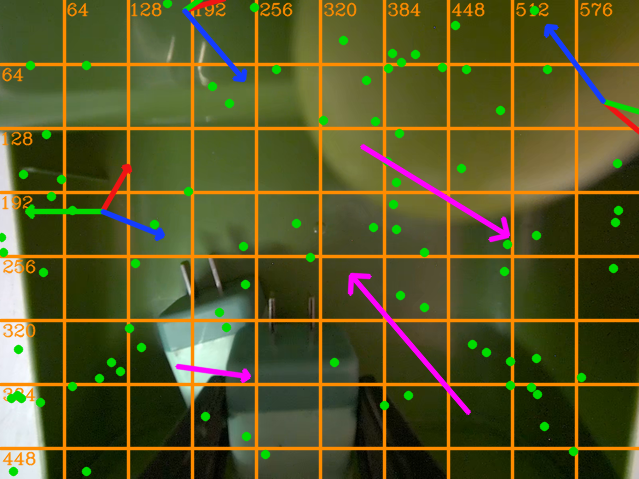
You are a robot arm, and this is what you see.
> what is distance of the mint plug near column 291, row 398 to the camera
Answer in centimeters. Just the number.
7.6
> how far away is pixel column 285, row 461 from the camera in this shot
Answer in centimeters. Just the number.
7.8
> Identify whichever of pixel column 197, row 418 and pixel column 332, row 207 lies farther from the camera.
pixel column 332, row 207
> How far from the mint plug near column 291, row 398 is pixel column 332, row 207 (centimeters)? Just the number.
8.0
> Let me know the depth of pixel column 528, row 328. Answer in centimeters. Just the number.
13.4
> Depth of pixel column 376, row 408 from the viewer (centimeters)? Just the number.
7.7
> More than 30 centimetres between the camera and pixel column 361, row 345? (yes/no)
no
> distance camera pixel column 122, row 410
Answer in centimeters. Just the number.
12.6
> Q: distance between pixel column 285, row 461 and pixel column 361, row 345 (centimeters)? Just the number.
6.8
